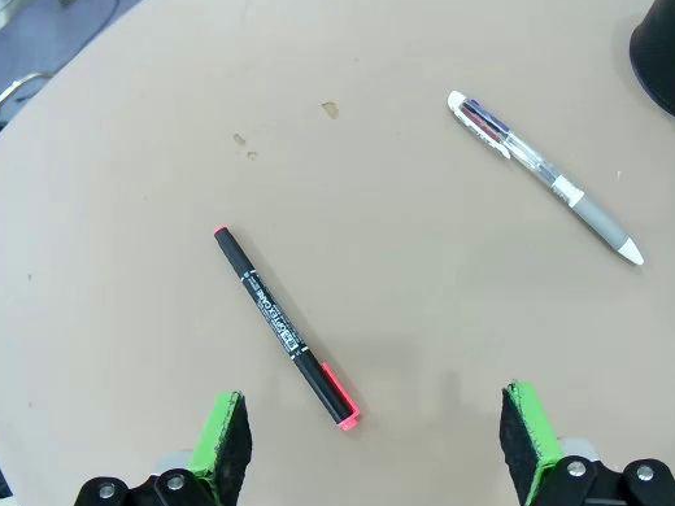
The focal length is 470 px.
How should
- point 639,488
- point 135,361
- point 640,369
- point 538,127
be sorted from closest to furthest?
point 639,488
point 640,369
point 538,127
point 135,361

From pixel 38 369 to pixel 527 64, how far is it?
387mm

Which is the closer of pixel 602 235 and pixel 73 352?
pixel 602 235

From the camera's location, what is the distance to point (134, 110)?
0.986ft

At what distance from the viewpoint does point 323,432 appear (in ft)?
0.795

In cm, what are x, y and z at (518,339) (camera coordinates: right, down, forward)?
(9.4, 4.5, 23.0)

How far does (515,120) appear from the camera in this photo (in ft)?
0.816

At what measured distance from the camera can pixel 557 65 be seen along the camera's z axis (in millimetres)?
249

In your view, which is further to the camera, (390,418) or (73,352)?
(73,352)

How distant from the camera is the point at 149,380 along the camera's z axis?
26.7cm

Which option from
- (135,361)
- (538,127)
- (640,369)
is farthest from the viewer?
(135,361)

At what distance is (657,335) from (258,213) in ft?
0.780

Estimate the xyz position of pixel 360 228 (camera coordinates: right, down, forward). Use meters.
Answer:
(0.012, -0.013, 0.256)

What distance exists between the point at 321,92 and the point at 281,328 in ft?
0.464

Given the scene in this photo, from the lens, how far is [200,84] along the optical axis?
0.293m

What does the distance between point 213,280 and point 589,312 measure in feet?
0.696

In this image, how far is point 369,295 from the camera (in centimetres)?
24.9

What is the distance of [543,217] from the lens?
0.238 m

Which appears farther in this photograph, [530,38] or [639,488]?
[530,38]

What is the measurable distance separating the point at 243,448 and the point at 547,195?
201 mm

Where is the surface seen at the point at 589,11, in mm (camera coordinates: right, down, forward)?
(163, -161, 249)

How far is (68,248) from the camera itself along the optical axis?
294mm

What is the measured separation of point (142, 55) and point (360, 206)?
206 millimetres
